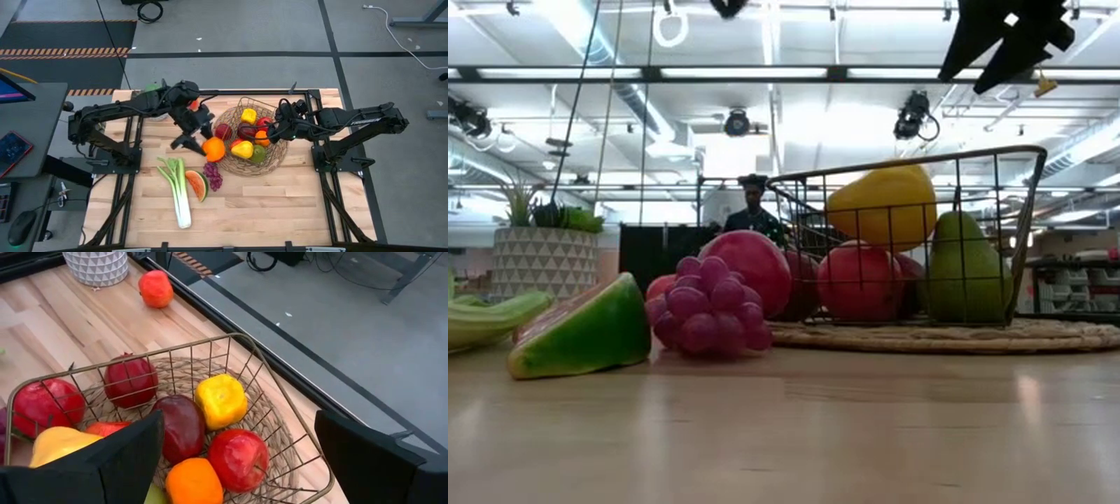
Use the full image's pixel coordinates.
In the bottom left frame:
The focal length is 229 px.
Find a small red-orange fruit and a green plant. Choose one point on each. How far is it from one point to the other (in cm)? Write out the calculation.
Small red-orange fruit: pixel (155, 288), depth ≈ 46.7 cm
Green plant: pixel (97, 266), depth ≈ 48.0 cm
Offset across the image ≈ 13.9 cm
Depth offset = 48.0 − 46.7 = 1.3 cm
Total distance = √(offset across the image² + depth offset²) = √(13.9² + 1.3²) = 14.0 cm
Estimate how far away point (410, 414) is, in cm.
146.0
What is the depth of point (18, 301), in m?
0.462
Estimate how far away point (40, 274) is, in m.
0.513
